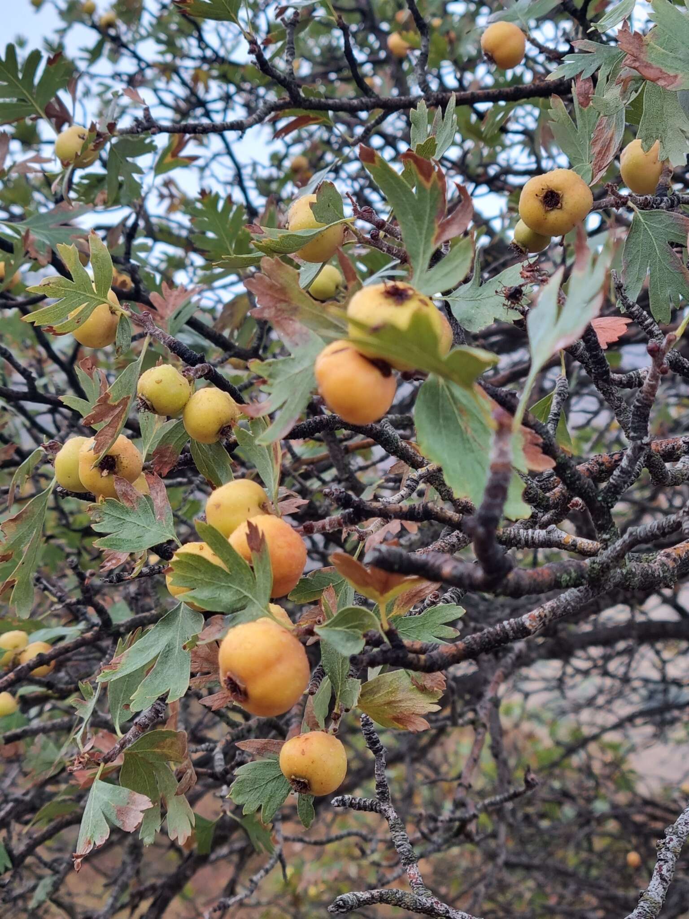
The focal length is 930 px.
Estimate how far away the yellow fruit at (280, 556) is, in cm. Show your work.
Edges: (243, 522), (294, 588)
Actual size ≈ 2.1 cm
Size in pixels = √((294 − 243)² + (588 − 522)²) = 83 px
Depth = focal length × actual size ÷ size in pixels = 930 × 2.1 ÷ 83 = 23.5 cm
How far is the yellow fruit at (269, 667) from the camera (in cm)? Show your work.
Edges: (264, 618), (264, 717)
Actual size ≈ 2.3 cm
Size in pixels = 717 − 618 = 99 px
Depth = focal length × actual size ÷ size in pixels = 930 × 2.3 ÷ 99 = 21.6 cm
